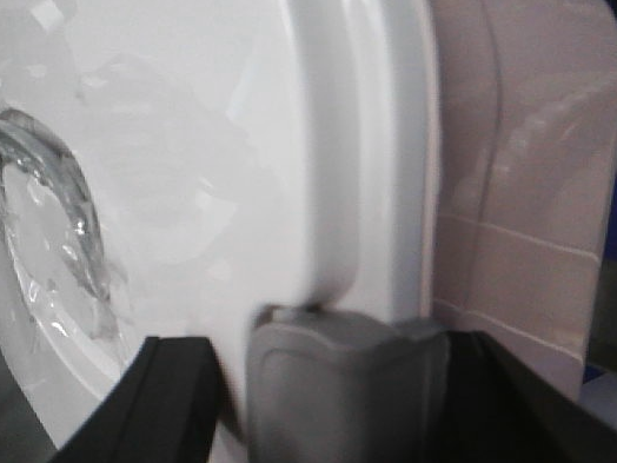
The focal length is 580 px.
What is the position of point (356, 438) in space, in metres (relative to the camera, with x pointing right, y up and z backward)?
(0.007, -0.030, -0.087)

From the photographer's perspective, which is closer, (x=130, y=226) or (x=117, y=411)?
(x=117, y=411)

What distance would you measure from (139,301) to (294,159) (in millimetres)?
83

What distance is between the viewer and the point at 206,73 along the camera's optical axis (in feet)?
0.332

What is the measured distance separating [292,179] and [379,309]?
24 mm

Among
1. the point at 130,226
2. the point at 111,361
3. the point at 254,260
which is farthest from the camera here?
the point at 111,361

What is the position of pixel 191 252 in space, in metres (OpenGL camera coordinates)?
(-0.024, -0.004, -0.123)

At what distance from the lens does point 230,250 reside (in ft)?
0.361

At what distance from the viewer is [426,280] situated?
9.4 cm

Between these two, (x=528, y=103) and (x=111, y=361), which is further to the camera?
(x=111, y=361)

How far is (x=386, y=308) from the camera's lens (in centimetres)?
9.1

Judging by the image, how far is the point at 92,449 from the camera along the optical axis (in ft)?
0.262

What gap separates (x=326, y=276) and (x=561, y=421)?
0.038m

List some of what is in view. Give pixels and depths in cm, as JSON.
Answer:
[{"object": "white bin", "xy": [168, 127], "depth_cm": 11.6}]

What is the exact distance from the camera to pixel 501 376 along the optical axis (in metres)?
0.095

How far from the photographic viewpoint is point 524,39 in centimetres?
10.3

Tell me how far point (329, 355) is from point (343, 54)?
0.043 metres

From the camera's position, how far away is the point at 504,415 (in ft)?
0.298
